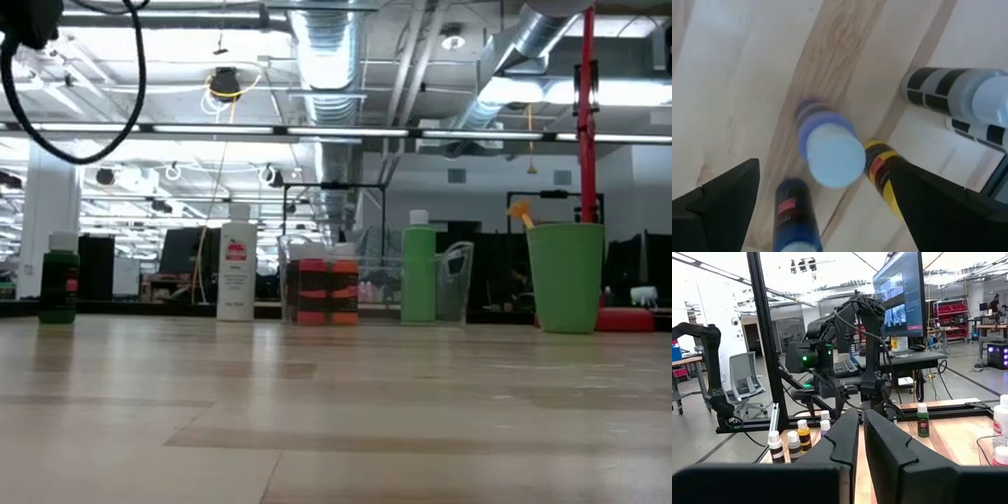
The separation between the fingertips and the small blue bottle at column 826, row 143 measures 16 millimeters.
